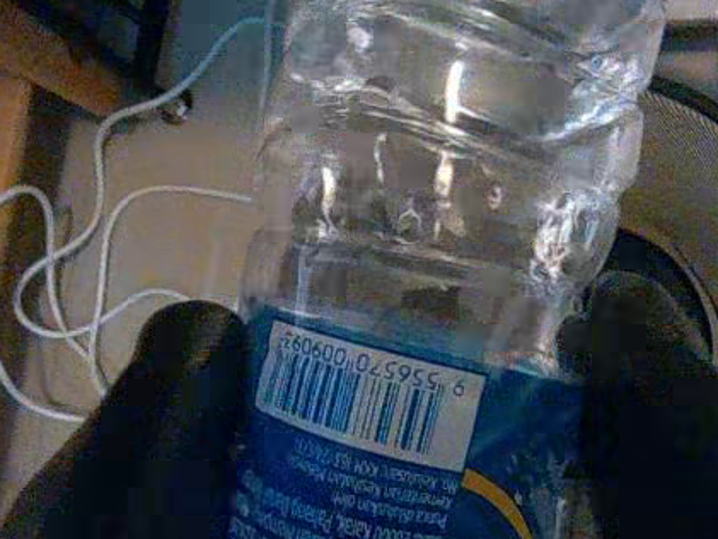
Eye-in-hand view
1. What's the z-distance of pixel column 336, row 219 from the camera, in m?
0.086 m
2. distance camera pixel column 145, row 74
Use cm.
68.9 cm
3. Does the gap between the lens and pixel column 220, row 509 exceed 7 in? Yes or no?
no
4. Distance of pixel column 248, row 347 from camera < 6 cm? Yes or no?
no
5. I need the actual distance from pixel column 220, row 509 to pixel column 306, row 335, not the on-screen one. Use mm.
22 mm
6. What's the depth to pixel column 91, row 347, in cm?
72.3 cm
